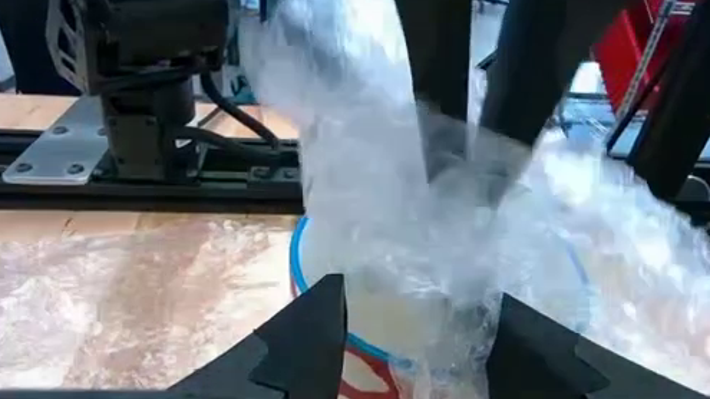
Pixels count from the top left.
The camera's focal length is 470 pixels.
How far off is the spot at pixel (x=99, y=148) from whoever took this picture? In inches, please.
13.2 inches.

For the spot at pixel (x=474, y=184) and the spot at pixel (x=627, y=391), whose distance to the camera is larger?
The spot at pixel (x=474, y=184).

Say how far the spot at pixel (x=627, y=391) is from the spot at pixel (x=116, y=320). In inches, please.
9.2 inches.

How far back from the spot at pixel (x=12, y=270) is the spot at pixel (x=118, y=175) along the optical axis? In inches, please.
2.1 inches.

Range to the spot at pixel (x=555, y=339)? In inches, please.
2.8 inches.

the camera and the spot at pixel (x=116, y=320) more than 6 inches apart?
Yes.

